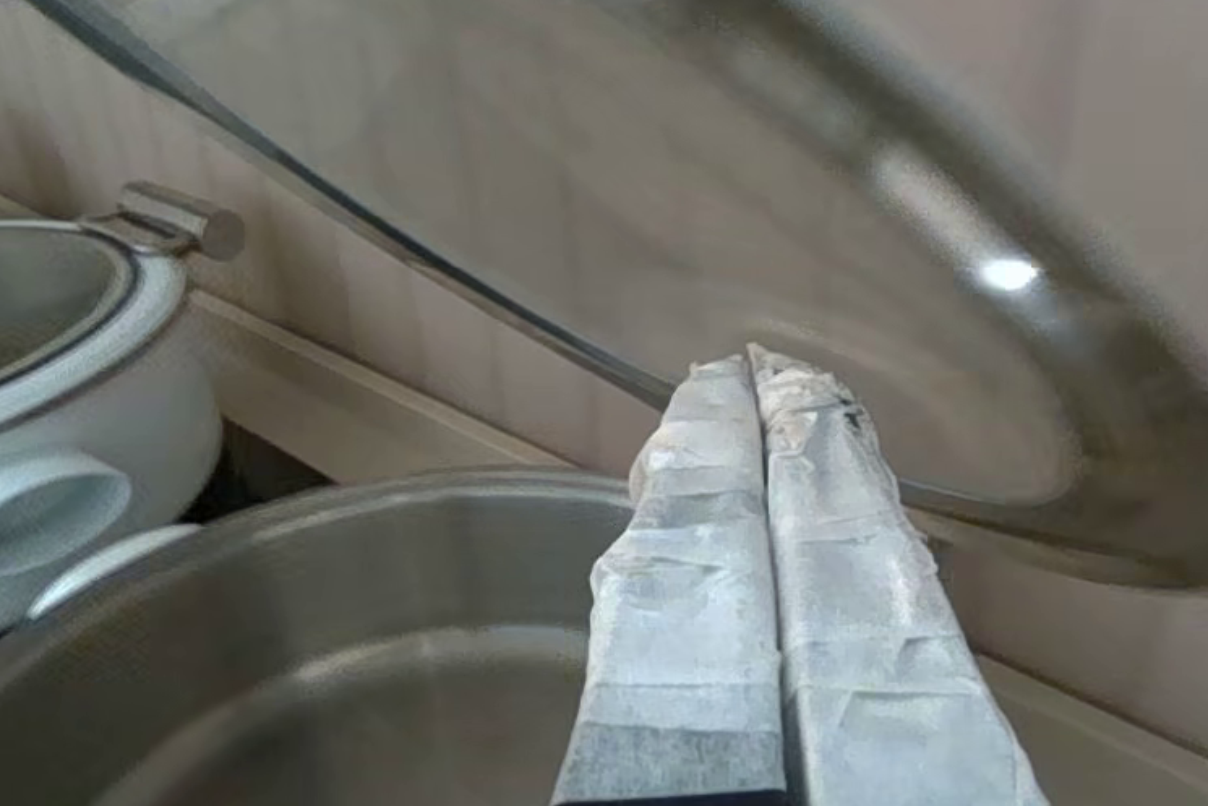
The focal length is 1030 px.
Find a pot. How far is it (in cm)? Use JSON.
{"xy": [218, 787], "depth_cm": 36.3}
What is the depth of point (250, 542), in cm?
36.3
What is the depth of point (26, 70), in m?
0.787
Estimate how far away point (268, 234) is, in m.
0.682
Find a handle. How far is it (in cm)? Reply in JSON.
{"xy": [29, 506], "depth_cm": 46.2}
